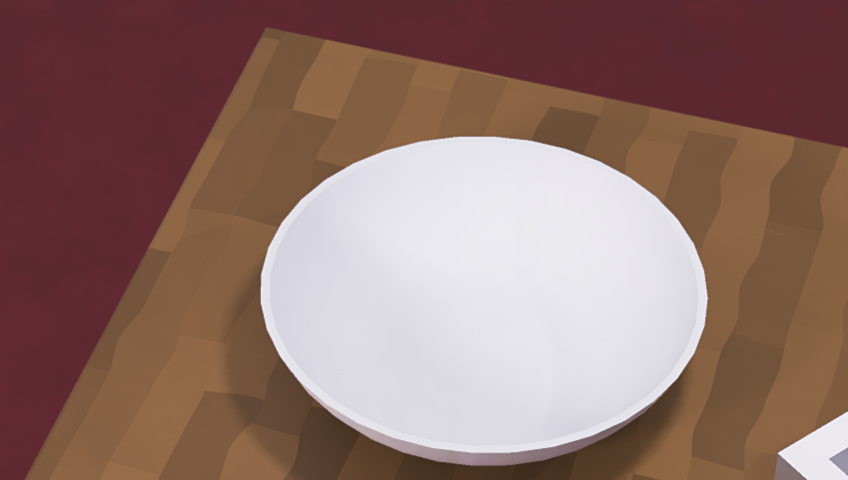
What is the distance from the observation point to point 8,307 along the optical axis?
215.7 cm

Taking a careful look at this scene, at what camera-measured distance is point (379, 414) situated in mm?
1012

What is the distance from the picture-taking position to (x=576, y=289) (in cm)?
105.8

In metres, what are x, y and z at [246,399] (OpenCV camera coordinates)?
(-0.062, 0.056, 1.027)

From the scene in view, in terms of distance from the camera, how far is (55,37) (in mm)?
2378

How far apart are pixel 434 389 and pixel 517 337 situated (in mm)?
39

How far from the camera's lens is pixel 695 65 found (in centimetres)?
236.4

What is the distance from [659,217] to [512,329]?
66 mm

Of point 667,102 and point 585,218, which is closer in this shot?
point 585,218

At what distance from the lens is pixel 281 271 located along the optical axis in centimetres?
102.6

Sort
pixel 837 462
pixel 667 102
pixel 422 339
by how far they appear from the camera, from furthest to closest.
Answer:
pixel 667 102
pixel 422 339
pixel 837 462

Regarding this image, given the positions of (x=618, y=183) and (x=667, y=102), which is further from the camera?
(x=667, y=102)

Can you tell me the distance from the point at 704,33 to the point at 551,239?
4.424 feet

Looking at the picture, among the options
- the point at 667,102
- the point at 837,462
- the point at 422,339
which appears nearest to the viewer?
the point at 837,462

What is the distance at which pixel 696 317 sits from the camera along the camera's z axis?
1.004 meters

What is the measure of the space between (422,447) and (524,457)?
34mm

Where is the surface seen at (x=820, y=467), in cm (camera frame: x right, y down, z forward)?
(10.6, 6.1, 78.1)

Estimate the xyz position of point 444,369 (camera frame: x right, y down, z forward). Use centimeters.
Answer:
(0.7, 4.6, 103.3)

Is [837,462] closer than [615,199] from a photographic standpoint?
Yes

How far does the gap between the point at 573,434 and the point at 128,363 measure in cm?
17.2

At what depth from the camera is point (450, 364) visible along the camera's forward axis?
40.74 inches

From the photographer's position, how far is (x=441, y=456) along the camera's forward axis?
38.04 inches

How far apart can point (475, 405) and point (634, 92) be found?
1.338 metres
